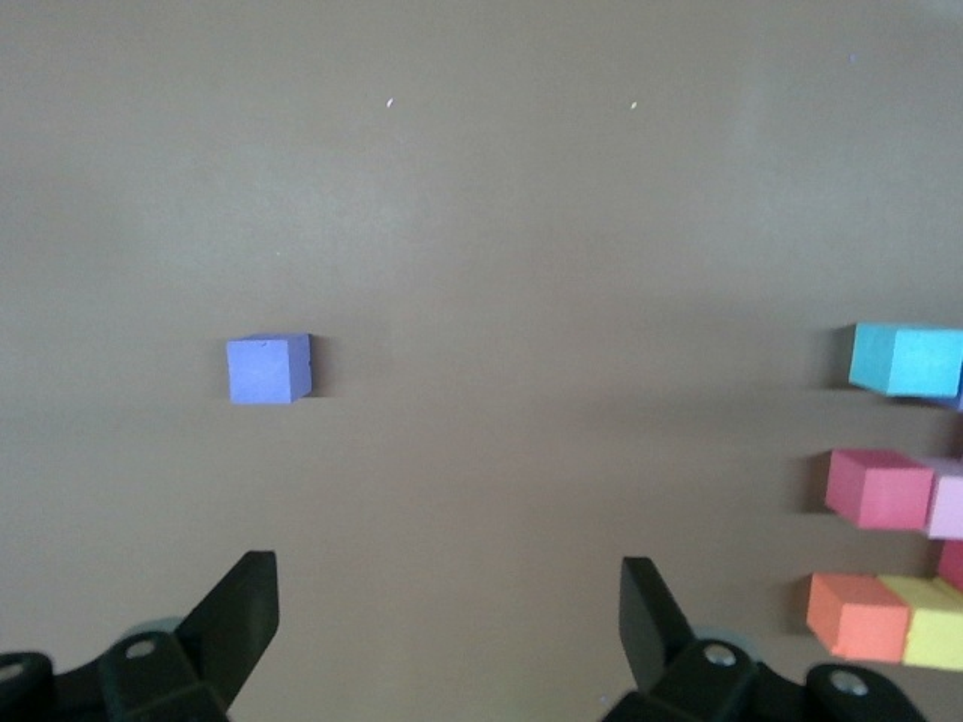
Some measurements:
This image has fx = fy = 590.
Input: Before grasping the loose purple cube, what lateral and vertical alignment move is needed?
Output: Left by 0.189 metres / up by 0.027 metres.
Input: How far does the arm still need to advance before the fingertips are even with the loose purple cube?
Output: 0.380 metres.
